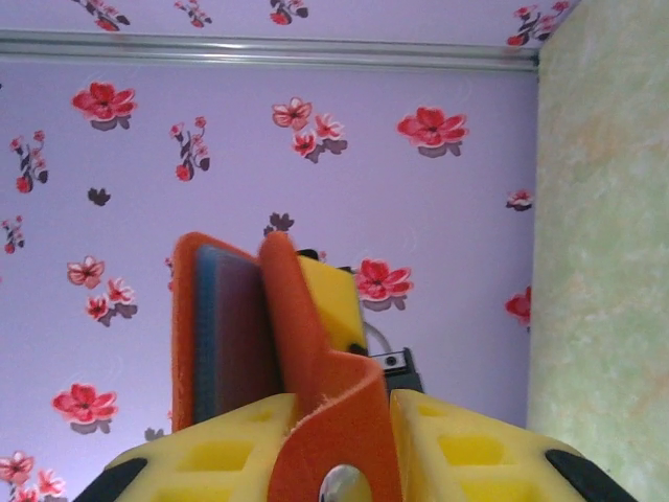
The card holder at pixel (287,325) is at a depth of 4 in.
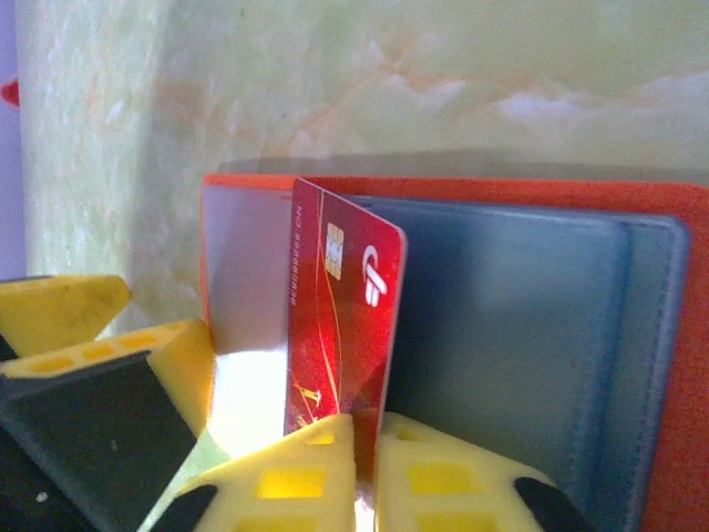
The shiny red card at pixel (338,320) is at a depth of 4 in.
